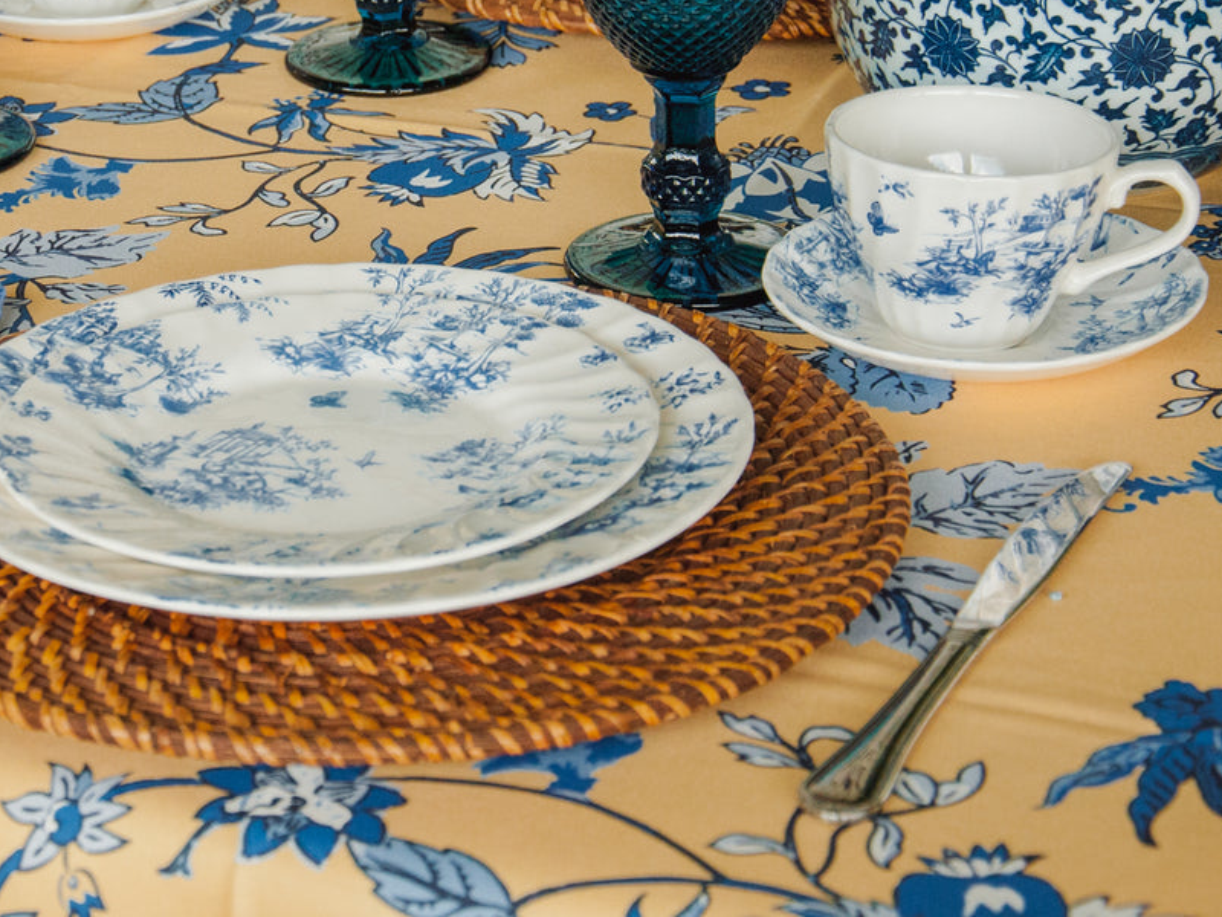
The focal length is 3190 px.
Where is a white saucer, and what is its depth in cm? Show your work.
Pixel: (1048, 352)
Opposite edges: (770, 300), (1190, 317)
Size in the image = √((1190 - 770)² + (317 - 300)²) = 420 px
Real size ≈ 14.7 cm
Distance = focal length × real size / size in the image = 3190 × 14.7 / 420 = 111.7 cm
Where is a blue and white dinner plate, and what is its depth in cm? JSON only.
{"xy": [457, 584], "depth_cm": 94.2}
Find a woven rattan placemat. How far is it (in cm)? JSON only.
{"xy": [402, 664], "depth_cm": 93.1}
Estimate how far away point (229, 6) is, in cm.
146.5
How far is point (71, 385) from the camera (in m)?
1.05
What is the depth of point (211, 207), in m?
1.25
